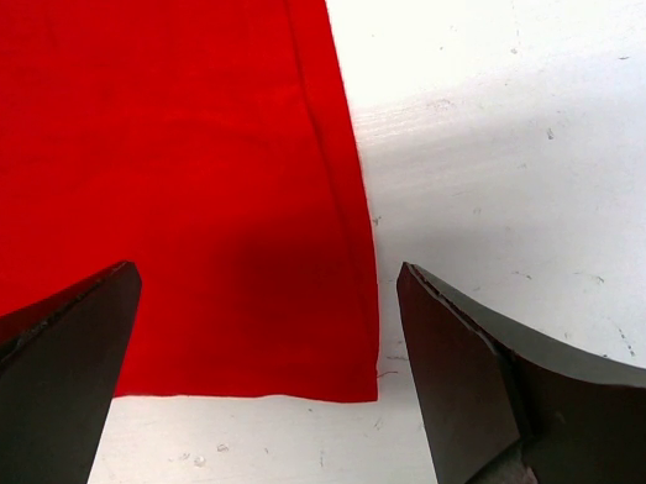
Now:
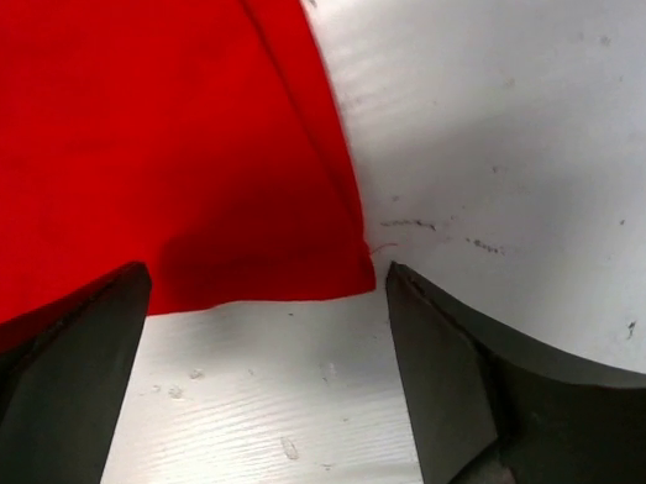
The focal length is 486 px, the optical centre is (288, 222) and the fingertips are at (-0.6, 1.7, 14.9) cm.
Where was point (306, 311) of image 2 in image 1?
[315, 411]
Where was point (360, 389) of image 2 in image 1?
[349, 473]
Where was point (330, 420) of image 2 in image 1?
out of view
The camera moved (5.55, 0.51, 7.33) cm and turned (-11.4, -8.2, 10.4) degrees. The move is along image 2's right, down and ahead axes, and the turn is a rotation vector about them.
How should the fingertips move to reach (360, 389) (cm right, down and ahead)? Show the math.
Match in image 1: (349, 473)
Lens distortion: small
With the camera's turn undone = (349, 473) rotated by (11.4, 8.2, -10.4) degrees = (448, 347)
Disparity in x = 448 - 360 = 88 px
Pixels from centre = 448 - 288 = 160 px
Depth = (focal length × move right - pixels from centre × move ahead) / disparity = (486 × 5.55 - 160 × 7.33) / 88 = (2697.3 - 1172.8) / 88 = 1524.5 / 88 = 17.3 cm
Right of the camera = (x - centre x) × depth / focal length = (360 - 288) × 17.3 / 486 = 2.6 cm
Down from the camera = (y - centre y) × depth / focal length = (389 - 222) × 17.3 / 486 = 5.9 cm
From the fingertips = (right, down, depth) - fingertips = (2.6, 5.9, 17.3) - (-0.6, 1.7, 14.9) = (3.2, 4.2, 2.4) cm
Between the fingers? no
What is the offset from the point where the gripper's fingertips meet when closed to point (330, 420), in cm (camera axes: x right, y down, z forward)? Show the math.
Match in image 1: out of view, so can't triangulate
Depth by eye ≈ 18.7 cm
Right of the camera = (x - centre x) × depth / focal length = (330 - 288) × 18.7 / 486 = 1.6 cm
Down from the camera = (y - centre y) × depth / focal length = (420 - 222) × 18.7 / 486 = 7.6 cm
From the fingertips = (right, down, depth) - fingertips = (1.6, 7.6, 18.7) - (-0.6, 1.7, 14.9) = (2.2, 5.9, 3.8) cm
Between the fingers? no
